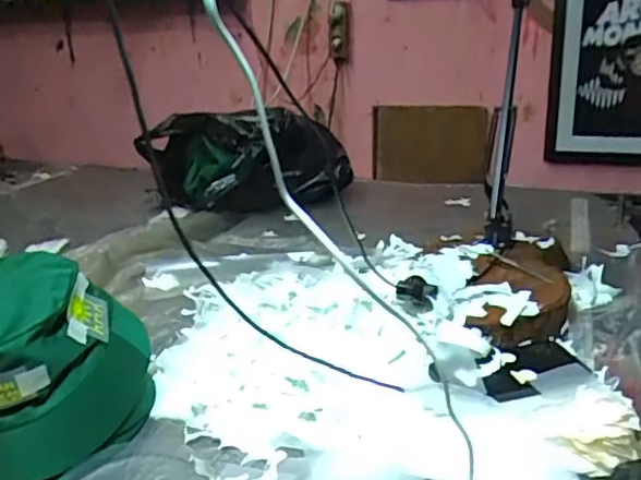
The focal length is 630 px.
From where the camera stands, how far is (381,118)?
187.0 centimetres

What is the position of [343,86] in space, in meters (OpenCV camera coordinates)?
(0.070, -0.459, 1.882)

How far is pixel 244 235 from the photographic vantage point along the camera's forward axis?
1.21m

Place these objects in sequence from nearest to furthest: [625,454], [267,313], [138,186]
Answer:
[625,454] < [267,313] < [138,186]

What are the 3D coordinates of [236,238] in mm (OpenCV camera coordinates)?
(-160, -3, 1187)

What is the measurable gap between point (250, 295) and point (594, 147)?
4.025 ft

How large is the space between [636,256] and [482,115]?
690 millimetres

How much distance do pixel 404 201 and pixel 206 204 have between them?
419mm

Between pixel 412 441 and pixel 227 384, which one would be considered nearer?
pixel 412 441

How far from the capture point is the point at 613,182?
5.336ft

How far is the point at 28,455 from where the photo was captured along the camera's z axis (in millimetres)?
544

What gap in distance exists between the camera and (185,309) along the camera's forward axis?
86.6 centimetres

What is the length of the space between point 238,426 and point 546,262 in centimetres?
49.3

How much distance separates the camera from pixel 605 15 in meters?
1.48

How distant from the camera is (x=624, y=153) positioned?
1604mm

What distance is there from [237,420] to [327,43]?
1.57 metres

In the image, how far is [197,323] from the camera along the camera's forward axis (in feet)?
2.70

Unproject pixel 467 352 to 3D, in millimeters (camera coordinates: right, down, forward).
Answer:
(159, 122, 680)

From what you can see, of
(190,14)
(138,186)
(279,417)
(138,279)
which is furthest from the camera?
(190,14)

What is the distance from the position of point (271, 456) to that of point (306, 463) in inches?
1.42

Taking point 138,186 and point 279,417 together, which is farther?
point 138,186

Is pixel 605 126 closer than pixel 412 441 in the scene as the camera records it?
No

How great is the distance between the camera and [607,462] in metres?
0.54
